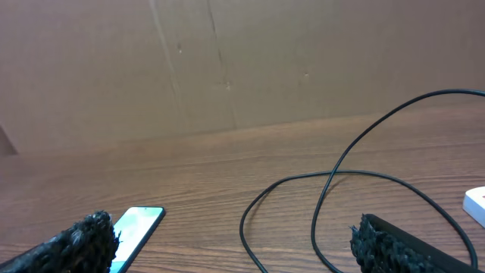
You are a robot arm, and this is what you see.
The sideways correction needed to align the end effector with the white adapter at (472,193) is 0.270 m right.
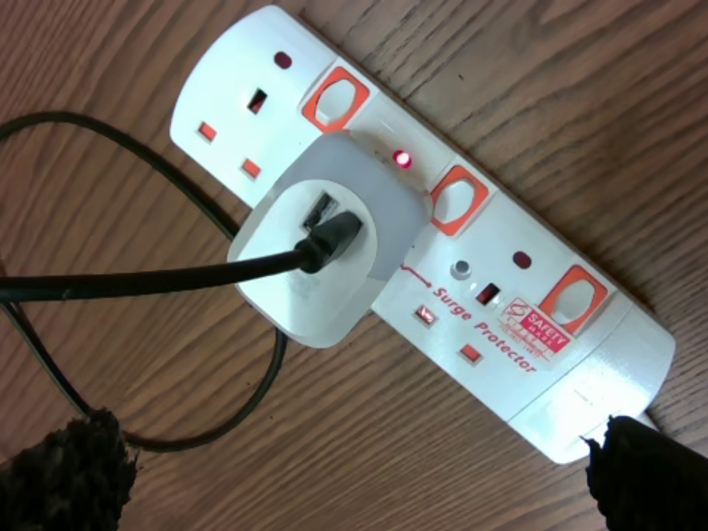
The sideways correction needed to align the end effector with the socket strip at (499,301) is 0.045 m right.
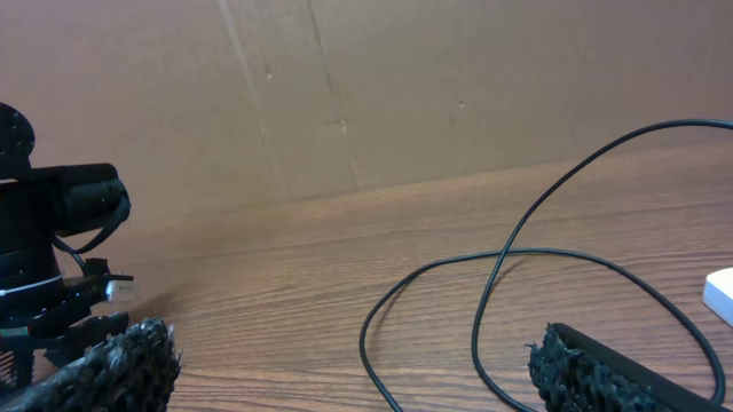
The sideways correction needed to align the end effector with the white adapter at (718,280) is 0.264 m right.
